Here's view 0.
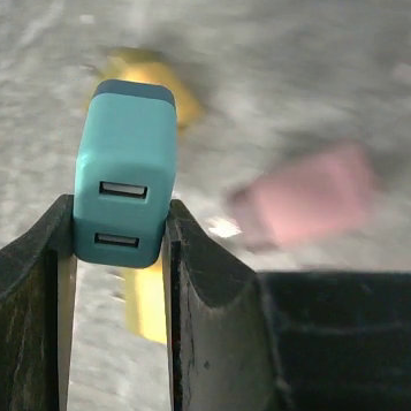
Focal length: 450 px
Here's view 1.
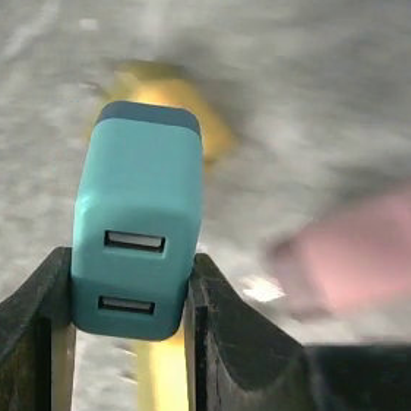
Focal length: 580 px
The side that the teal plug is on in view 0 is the left.
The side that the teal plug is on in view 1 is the left.
